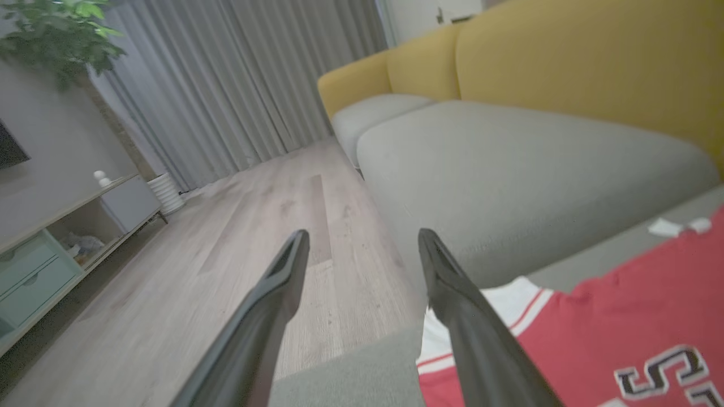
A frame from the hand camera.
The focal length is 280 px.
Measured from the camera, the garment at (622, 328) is 22.7 centimeters away.
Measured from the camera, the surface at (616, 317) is 23.8 centimeters away.
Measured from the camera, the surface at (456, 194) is 54.8 centimeters away.
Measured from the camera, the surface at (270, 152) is 333.5 centimeters away.
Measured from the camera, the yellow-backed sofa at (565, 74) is 76.6 centimeters away.
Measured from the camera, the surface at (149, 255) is 188.5 centimeters away.
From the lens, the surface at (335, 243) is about 122.0 centimeters away.
